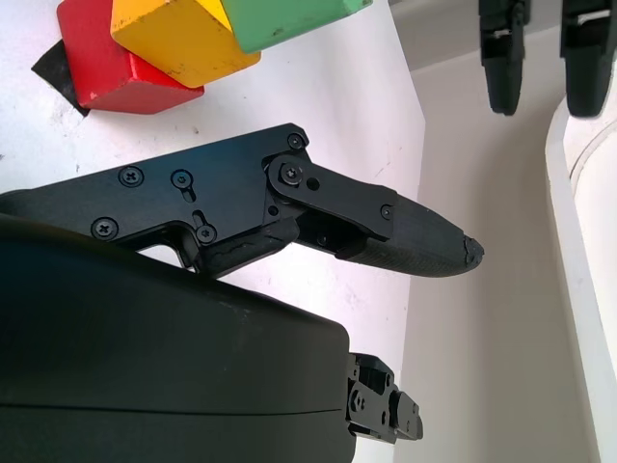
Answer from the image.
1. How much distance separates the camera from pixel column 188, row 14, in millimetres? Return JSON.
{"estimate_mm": 148}
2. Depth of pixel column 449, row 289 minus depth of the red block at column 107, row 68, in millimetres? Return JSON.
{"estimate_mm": 806}
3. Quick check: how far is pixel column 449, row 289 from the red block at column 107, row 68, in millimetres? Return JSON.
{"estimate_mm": 948}
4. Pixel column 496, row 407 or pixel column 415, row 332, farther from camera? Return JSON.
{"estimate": "pixel column 415, row 332"}
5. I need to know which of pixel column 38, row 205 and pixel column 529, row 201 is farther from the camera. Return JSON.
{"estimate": "pixel column 529, row 201"}
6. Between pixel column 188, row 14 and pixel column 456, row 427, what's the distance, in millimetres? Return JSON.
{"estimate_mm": 847}
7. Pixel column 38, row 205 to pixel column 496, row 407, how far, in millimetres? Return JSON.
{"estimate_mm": 883}
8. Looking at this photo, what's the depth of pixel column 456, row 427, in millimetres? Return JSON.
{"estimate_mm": 761}
